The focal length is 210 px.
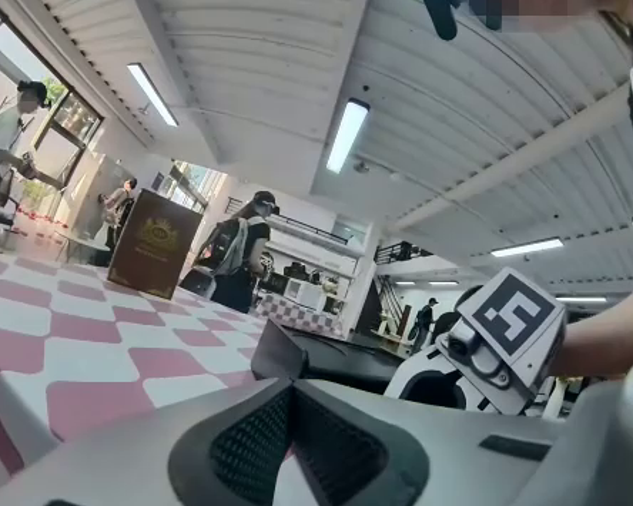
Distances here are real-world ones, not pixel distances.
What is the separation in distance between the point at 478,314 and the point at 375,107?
8.323ft

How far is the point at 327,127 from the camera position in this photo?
2.340 m

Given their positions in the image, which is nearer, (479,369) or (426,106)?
(479,369)

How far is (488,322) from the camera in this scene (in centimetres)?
14.9

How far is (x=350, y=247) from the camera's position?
4.041 m

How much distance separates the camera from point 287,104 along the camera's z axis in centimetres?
235.6

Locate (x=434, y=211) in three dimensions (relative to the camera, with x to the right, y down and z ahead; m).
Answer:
(1.909, -0.682, 3.291)

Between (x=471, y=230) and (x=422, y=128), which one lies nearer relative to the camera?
(x=422, y=128)

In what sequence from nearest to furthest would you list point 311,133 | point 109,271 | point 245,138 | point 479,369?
point 479,369, point 109,271, point 311,133, point 245,138

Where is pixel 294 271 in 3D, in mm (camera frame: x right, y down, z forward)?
(-401, 338, 3887)

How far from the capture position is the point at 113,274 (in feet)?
1.172

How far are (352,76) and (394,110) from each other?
1.831ft

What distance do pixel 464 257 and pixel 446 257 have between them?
1.619 ft

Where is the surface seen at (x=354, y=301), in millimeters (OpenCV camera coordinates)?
(717, 905, 3959)

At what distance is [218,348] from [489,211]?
12.904 ft

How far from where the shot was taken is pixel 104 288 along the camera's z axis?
30.3 cm

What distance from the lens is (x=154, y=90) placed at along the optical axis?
6.270 feet

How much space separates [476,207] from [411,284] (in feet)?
10.231

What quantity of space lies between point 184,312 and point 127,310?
13.7 centimetres

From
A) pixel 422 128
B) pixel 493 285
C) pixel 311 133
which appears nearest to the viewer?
pixel 493 285

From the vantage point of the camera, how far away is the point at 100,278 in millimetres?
335

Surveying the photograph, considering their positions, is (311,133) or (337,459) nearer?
(337,459)

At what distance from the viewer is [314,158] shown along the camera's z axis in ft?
10.454
